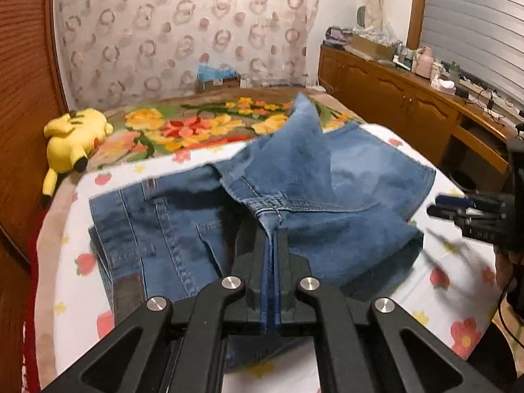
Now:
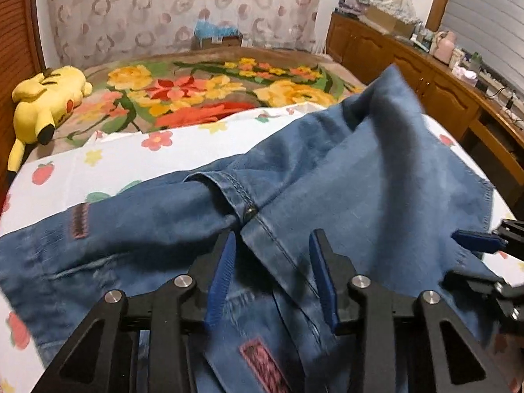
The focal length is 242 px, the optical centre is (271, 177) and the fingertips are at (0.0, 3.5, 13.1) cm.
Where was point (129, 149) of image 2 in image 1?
[163, 163]
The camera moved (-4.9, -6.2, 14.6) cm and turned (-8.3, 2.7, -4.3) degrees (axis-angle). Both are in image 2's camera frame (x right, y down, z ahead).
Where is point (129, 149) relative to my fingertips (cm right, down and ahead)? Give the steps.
Match in image 1: (163, 163)
Lens distortion: noticeable, but triangulation still works here
With the camera's turn undone = (163, 163) rotated by (8.3, -2.7, 4.3) degrees = (149, 118)
Disparity in y = 118 - 149 = -31 px
Pixels from centre = 118 - 177 = -59 px
Depth = (focal length · move down - pixels from centre · move ahead) / disparity = (242 · (-6.2) - (-59) · 14.6) / (-31) = (-1500.4 - (-861.4)) / (-31) = -639 / (-31) = 20.6 cm
Right of the camera ≈ -13.9 cm
Down from the camera ≈ -2.7 cm
From the fingertips = (right, down, depth) - fingertips = (-13.9, -2.7, 20.6) - (0.0, 3.5, 13.1) = (-13.9, -6.2, 7.5) cm
Would the fingertips close on that exact spot? no
